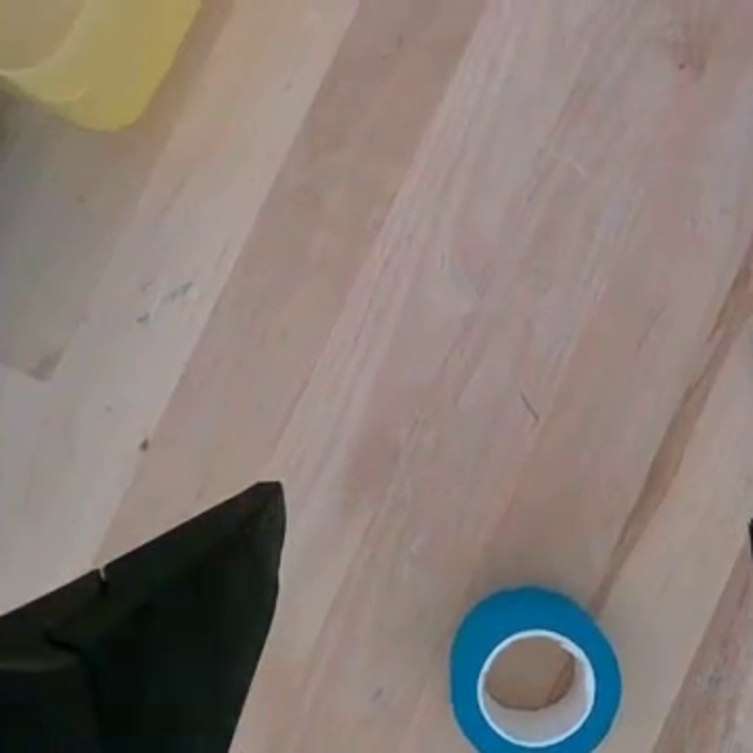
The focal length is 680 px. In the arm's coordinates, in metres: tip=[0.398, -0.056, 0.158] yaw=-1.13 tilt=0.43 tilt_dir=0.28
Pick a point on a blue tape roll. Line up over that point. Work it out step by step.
Blue tape roll: pixel (536, 670)
Going straight down, the gripper lands at: (446, 462)
Error right in the picture ~ 0.036 m
Error up in the picture ~ -0.081 m
Picture right, in the arm's axes = (cos(yaw), sin(yaw)) = (cos(-1.13), sin(-1.13)) = (0.427, -0.904)
Picture up, in the arm's axes = (-sin(yaw), cos(yaw)) = (0.904, 0.427)
Move = error right * picture right + error up * picture up = 0.036 * (0.427, -0.904) + (-0.081) * (0.904, 0.427) = (-0.058, -0.067) m
New position = tip + move = (0.398, -0.056) + (-0.058, -0.067) = (0.340, -0.123) m
Length of the move = sqrt((-0.058)**2 + (-0.067)**2) = 0.089 m
Lined up to begin with (within 0.02 m)? 0.089 >= 0.02, so no
